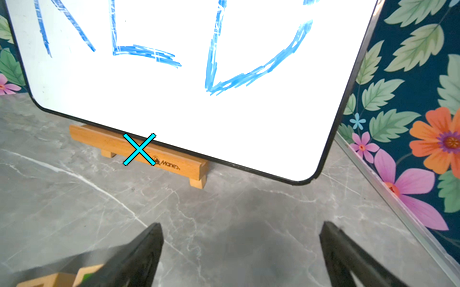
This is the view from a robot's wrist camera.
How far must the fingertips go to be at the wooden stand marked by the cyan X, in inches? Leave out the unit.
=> 6.5
